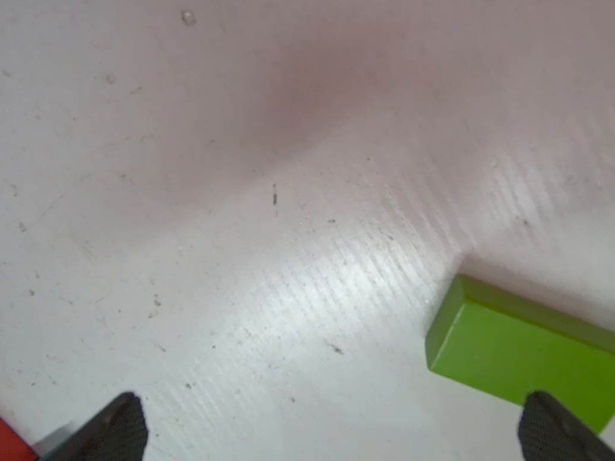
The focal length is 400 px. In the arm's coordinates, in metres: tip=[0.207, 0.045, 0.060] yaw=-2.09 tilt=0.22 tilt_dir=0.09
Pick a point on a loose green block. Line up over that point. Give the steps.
Loose green block: pixel (527, 356)
Going straight down, the gripper lands at: (360, 293)
Offset right in the image ≈ 0.055 m
Offset up in the image ≈ -0.009 m
Image right, in the arm's axes = (cos(yaw), sin(yaw)) = (cos(-2.09), sin(-2.09)) = (-0.496, -0.868)
Image up, in the arm's axes = (-sin(yaw), cos(yaw)) = (0.868, -0.496)
Move = offset right × image right + offset up × image up = 0.055 × (-0.496, -0.868) + (-0.009) × (0.868, -0.496) = (-0.035, -0.043) m
New position = tip + move = (0.207, 0.045) + (-0.035, -0.043) = (0.172, 0.002) m
Length of the move = √((-0.035)² + (-0.043)²) = 0.055 m
Lined up before moving (within 0.02 m)? 0.055 ≥ 0.02, so no
